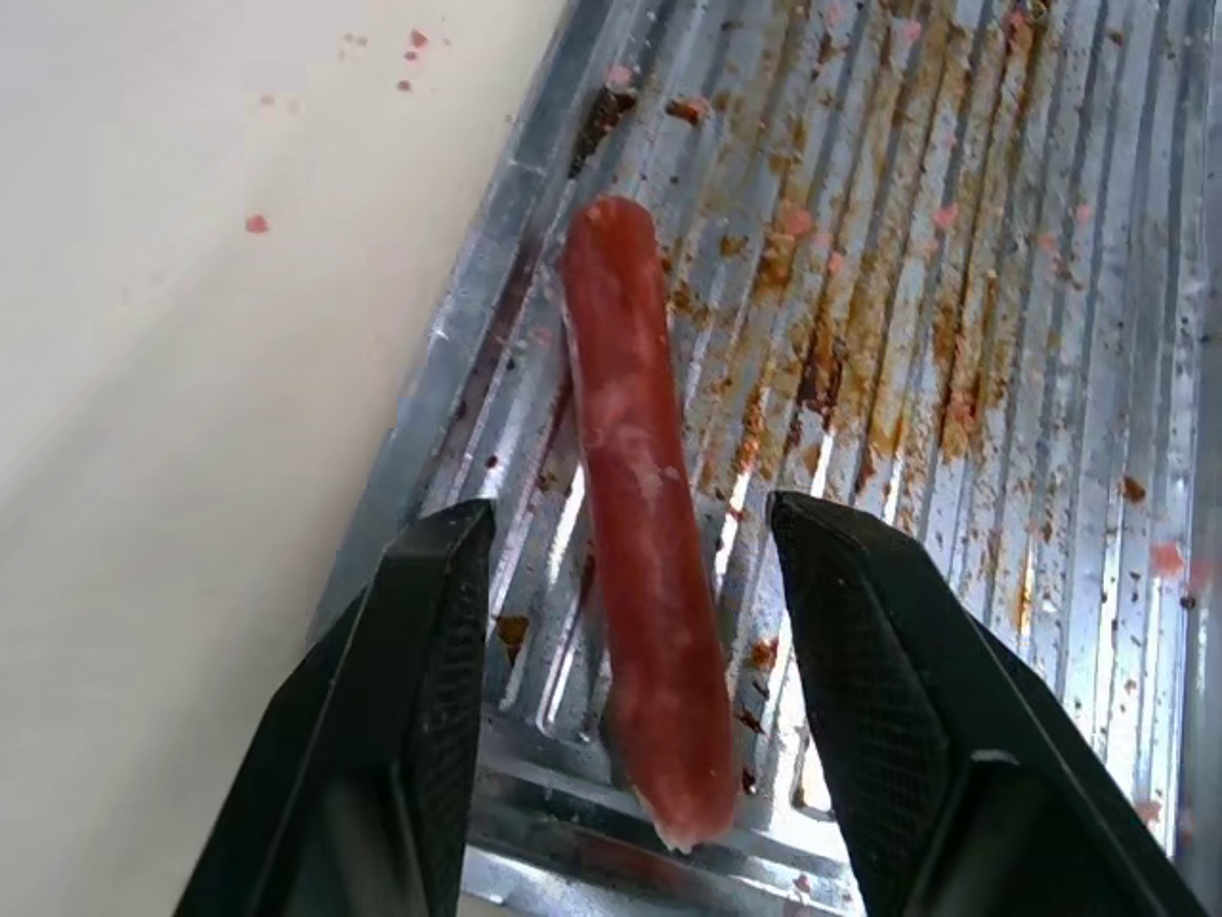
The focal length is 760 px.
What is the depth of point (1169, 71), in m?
0.153
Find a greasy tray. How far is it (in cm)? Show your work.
Location: (965, 358)
Edge pixels: (382, 456), (1192, 456)
Apparent size = 1192 - 382 = 810 px
Actual size: about 13.6 cm
Depth = focal length * actual size / apparent size = 760 * 13.6 / 810 = 12.8 cm
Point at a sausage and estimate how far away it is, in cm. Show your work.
Location: (669, 663)
Edge pixels: (610, 197), (686, 851)
Apparent size = sqrt((686 - 610)^2 + (851 - 197)^2) = 658 px
Actual size: about 9.3 cm
Depth = focal length * actual size / apparent size = 760 * 9.3 / 658 = 10.7 cm
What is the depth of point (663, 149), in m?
0.136
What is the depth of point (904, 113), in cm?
14.5
